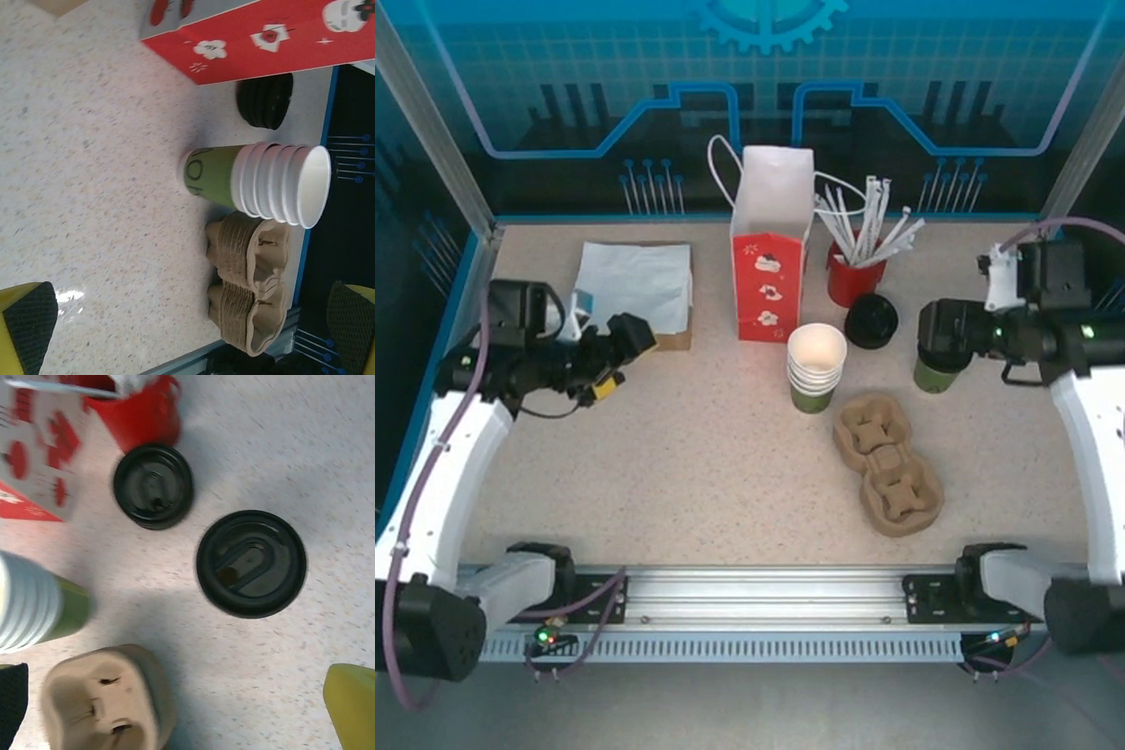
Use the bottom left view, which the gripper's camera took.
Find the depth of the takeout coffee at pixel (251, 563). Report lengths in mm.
It's roughly 241 millimetres from the lens.
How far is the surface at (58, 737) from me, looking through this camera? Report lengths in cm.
26.0 centimetres, roughly.
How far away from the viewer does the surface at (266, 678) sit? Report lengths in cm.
That's 33.3 centimetres.
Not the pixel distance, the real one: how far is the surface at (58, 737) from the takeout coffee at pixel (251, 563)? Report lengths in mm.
The distance is about 225 millimetres.
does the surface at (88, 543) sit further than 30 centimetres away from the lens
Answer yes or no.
yes
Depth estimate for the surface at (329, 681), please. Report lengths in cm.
I'd say 9.3 centimetres.
